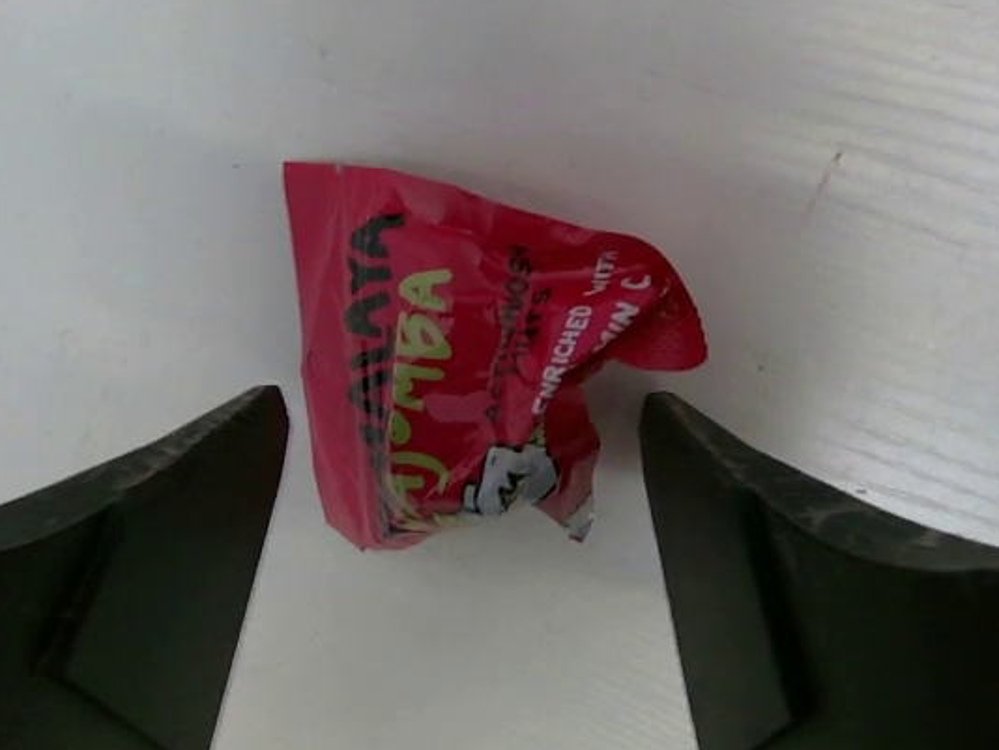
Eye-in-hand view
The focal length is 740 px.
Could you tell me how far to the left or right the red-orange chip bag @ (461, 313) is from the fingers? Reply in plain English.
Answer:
Close to 1 mm to the right.
